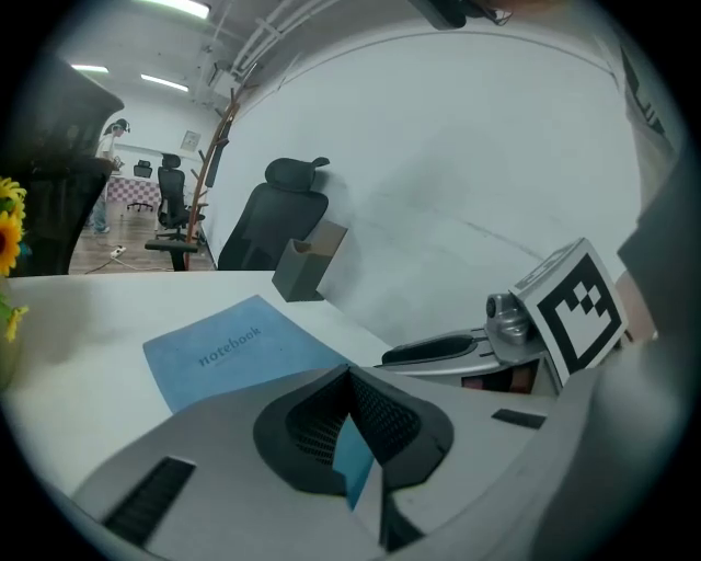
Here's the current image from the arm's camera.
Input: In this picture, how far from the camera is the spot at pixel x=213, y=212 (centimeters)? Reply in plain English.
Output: Depth: 181 cm.
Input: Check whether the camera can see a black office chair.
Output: Yes
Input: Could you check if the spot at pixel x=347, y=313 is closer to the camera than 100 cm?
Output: Yes
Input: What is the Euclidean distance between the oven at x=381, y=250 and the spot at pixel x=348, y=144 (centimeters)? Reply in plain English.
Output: I can't find the oven in this picture.
